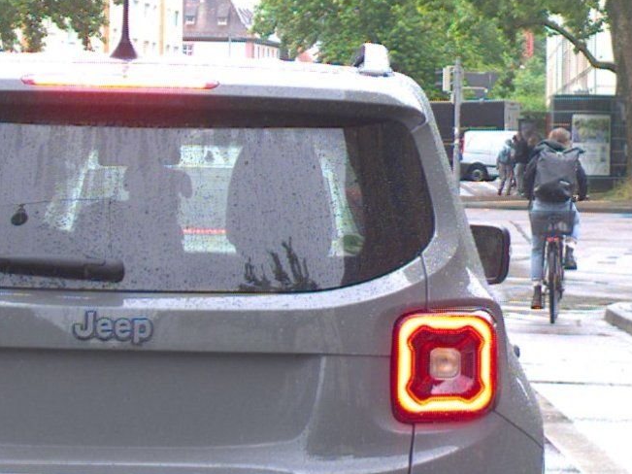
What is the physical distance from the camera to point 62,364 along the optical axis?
20.5 feet

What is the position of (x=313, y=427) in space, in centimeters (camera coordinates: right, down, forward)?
(-1, 36, 640)

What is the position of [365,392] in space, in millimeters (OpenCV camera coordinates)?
(97, 302, 6484)

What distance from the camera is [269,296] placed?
6.49 m

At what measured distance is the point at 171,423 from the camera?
6.44 meters

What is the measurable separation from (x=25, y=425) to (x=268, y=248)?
0.58m

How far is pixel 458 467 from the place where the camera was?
6505 millimetres

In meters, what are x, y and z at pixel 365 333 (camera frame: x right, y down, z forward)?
(0.10, 0.19, 6.51)

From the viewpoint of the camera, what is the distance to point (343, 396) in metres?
6.20

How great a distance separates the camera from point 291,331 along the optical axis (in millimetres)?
6460

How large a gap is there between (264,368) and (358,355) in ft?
0.61

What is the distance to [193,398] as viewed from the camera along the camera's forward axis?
6.43 m

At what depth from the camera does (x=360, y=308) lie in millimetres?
6452

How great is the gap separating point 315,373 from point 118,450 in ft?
1.34

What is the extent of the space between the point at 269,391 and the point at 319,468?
293 millimetres

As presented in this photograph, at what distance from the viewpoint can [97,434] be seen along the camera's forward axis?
20.8 ft

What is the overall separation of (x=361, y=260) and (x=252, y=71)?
0.98 m
